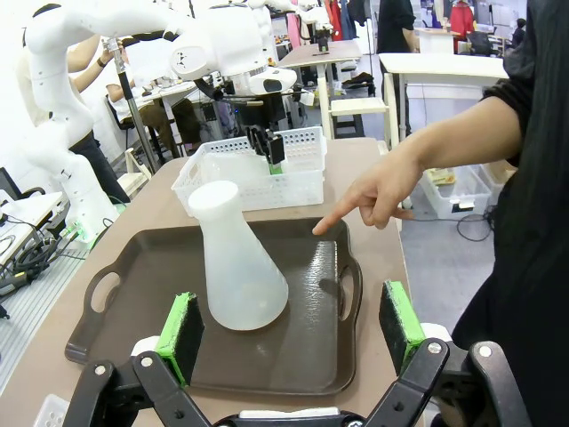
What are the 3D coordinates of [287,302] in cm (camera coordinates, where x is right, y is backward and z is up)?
(0.3, -40.5, -10.6)

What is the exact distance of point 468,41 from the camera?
4.003 m

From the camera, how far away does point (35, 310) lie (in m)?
0.666

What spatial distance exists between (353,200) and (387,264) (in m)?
0.105

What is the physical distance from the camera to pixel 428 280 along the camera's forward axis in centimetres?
147.5

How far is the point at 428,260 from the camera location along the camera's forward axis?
62.30 inches

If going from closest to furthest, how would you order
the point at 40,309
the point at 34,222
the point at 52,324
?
the point at 52,324
the point at 40,309
the point at 34,222

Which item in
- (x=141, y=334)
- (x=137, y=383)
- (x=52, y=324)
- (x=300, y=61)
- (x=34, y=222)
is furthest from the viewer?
(x=300, y=61)

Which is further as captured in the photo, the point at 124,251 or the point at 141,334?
the point at 124,251

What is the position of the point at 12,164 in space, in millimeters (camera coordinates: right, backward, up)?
(-2222, -1913, 456)

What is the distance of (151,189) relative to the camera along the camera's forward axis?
771mm

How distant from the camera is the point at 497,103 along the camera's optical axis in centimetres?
32.8

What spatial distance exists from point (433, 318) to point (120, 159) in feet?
11.306

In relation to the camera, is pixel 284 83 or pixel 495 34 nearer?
pixel 284 83

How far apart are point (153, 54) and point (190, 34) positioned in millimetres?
2347

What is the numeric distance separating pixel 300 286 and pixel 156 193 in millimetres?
487

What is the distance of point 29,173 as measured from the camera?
6.846 ft

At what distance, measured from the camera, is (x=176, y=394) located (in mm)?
85

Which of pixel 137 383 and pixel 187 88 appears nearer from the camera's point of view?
pixel 137 383

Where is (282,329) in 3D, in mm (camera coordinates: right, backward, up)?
(-4, -373, -131)

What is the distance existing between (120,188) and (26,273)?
1.940 ft

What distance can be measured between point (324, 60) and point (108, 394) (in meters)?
2.372

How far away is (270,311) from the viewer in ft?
1.204
